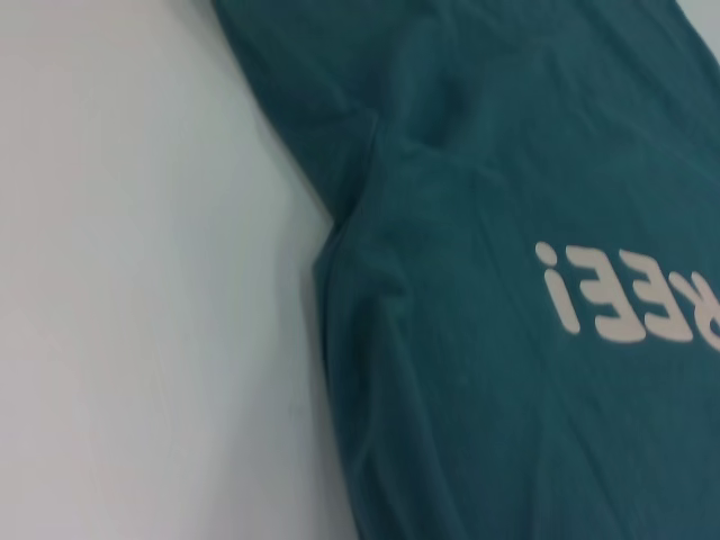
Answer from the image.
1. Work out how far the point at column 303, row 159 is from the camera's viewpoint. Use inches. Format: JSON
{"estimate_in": 11.5}
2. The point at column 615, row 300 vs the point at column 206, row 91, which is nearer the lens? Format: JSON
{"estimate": "point at column 206, row 91"}
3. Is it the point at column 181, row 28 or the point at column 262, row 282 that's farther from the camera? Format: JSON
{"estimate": "point at column 181, row 28"}
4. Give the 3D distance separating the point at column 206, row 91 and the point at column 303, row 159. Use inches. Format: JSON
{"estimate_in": 1.9}
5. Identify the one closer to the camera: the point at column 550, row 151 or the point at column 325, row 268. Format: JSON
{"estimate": "point at column 325, row 268"}
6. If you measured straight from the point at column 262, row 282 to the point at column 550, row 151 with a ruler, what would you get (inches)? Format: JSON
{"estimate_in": 8.6}
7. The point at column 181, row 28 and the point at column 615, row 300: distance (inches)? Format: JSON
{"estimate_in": 9.5}
